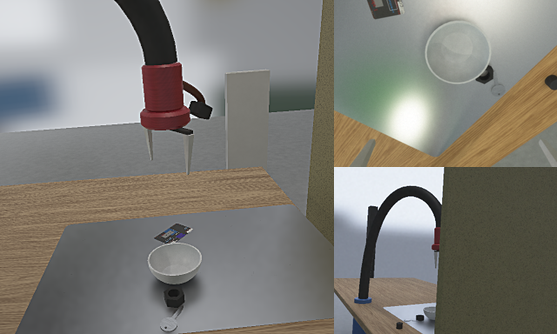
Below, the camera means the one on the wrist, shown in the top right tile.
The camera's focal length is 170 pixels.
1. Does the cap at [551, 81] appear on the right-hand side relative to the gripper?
Yes
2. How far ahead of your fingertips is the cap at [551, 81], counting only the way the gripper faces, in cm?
About 19.8 centimeters
